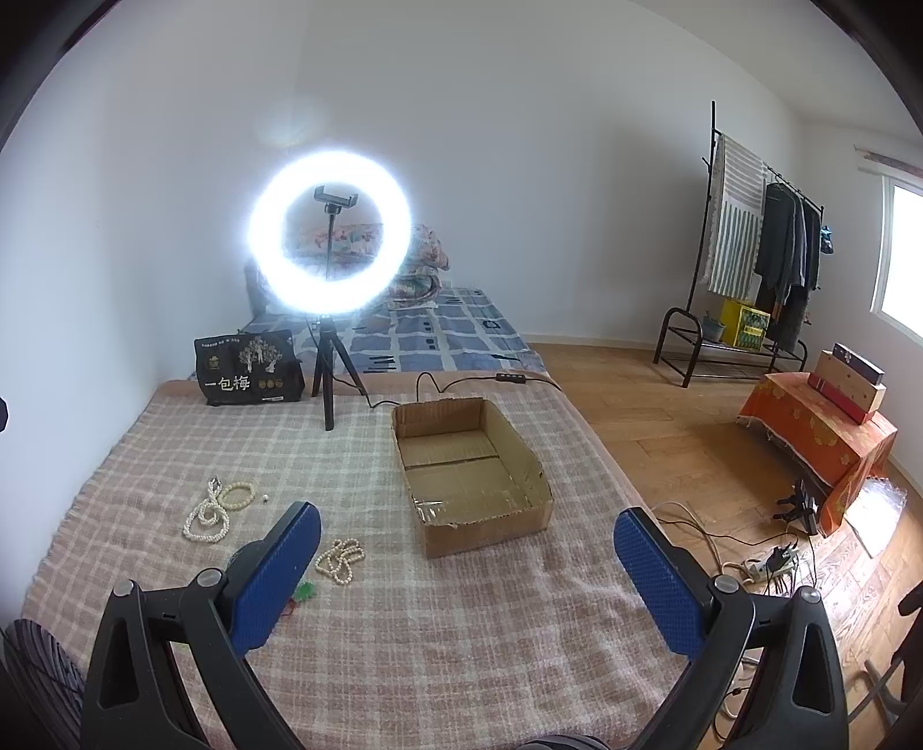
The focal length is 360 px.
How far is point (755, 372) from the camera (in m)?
2.024
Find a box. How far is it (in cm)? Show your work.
Pixel: (479, 488)
Edge pixels: (406, 484), (533, 453)
Span in the image = √((533 − 406)² + (484 − 453)²) = 131 px
True span ≈ 18.5 cm
Distance = focal length × true span / span in the image = 360 × 18.5 / 131 = 50.8 cm
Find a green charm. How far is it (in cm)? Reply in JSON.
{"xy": [306, 595], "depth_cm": 32.3}
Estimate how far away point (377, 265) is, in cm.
53.6
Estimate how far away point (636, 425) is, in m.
1.321
